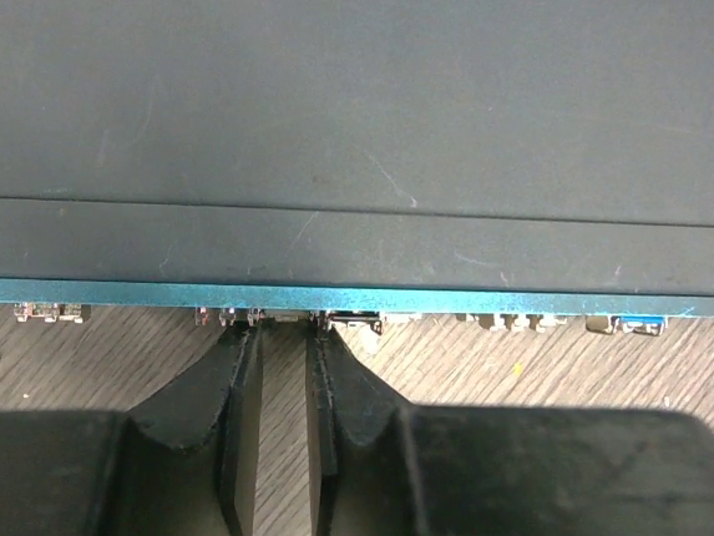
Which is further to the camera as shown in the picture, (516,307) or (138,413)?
(516,307)

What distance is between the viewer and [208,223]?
0.106 m

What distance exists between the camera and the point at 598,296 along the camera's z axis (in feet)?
0.412

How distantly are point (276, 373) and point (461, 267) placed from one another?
63 millimetres

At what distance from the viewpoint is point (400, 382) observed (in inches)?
6.30

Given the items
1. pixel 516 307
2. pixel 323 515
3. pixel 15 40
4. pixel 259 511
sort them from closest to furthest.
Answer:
pixel 323 515, pixel 15 40, pixel 516 307, pixel 259 511

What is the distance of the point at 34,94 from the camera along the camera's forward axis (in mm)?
97

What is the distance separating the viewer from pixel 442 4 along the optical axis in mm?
115

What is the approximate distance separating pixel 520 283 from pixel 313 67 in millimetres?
64

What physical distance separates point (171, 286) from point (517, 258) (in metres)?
0.074

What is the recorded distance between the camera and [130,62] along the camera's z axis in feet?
0.332

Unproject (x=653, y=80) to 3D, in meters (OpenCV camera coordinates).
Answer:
(0.065, -0.042, 0.127)

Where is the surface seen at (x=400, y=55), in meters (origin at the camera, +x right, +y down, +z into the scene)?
(0.009, -0.044, 0.114)

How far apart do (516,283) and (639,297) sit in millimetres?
29

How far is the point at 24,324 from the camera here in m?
0.135

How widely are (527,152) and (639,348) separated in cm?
9.0

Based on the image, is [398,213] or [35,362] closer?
[398,213]

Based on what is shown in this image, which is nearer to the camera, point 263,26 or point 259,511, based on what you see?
point 263,26

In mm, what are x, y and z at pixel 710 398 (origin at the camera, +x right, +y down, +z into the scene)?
(110, 41, 183)

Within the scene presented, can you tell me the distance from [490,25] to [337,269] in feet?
0.202

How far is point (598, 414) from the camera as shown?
0.119 feet

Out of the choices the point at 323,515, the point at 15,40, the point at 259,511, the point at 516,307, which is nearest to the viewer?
the point at 323,515

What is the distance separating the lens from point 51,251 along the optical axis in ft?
0.325
